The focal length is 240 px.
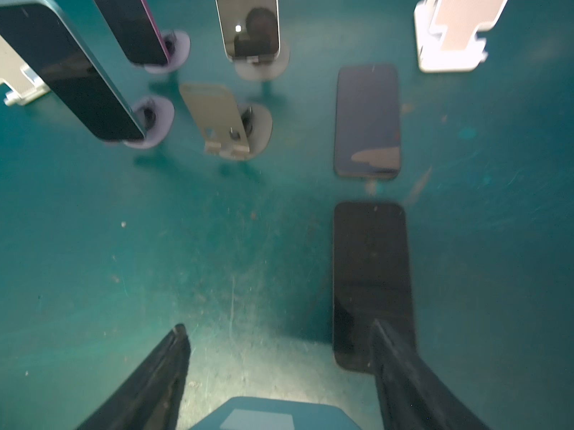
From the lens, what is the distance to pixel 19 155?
347mm

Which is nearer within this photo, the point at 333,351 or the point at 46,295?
the point at 333,351

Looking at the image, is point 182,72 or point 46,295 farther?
point 182,72

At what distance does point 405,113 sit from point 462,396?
0.857ft

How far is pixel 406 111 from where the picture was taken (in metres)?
0.289

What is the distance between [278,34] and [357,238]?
239 millimetres

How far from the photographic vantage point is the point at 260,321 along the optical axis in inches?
9.62

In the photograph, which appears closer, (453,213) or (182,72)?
(453,213)

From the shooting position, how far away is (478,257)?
23.9 centimetres

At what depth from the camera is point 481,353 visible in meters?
0.220

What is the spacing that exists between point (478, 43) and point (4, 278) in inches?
25.10

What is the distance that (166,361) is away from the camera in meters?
0.078

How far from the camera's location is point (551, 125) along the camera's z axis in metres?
0.264

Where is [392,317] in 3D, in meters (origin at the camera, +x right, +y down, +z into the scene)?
(0.094, 0.085, 0.229)

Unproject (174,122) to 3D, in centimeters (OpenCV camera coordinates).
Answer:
(-16.1, -12.4, 32.8)

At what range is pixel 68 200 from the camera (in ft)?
1.027

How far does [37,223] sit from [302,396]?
0.387 m

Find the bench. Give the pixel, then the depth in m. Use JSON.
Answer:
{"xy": [76, 261], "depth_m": 0.287}
